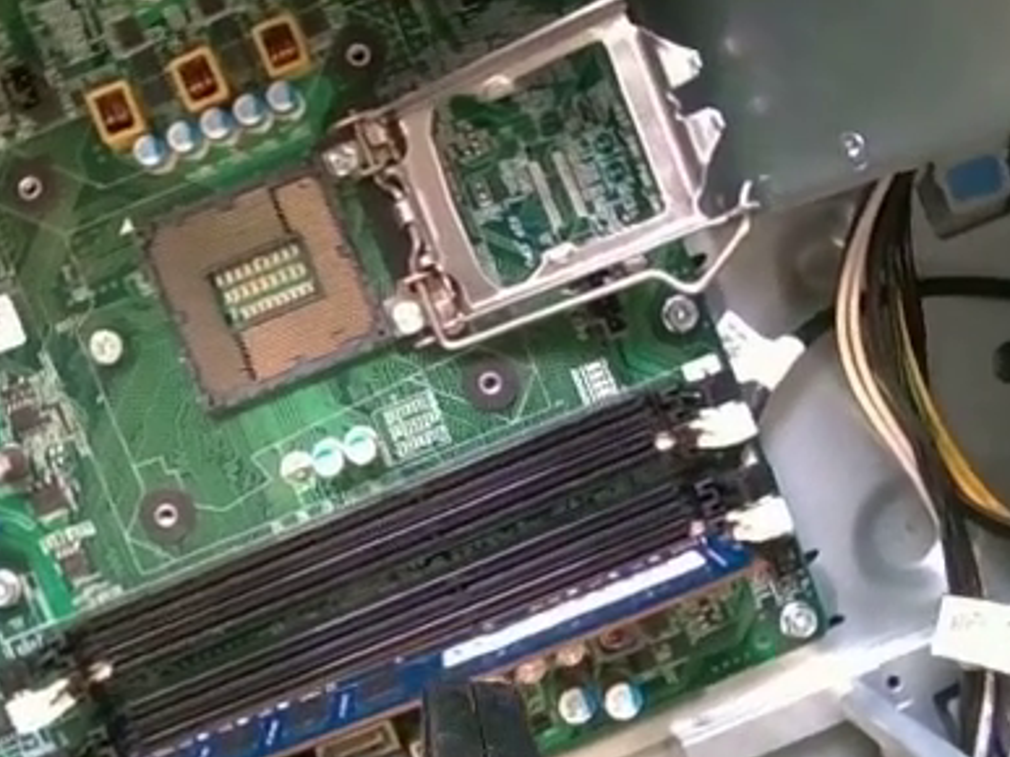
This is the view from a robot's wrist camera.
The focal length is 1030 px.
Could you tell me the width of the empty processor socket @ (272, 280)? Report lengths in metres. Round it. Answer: The empty processor socket @ (272, 280): about 0.04 metres.
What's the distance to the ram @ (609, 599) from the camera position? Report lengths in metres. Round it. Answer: The camera is 0.19 metres from the ram @ (609, 599).
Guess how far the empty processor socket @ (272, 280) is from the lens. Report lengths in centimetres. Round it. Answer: It's 22 centimetres away.
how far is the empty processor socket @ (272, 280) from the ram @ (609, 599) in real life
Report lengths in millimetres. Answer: approx 94 millimetres
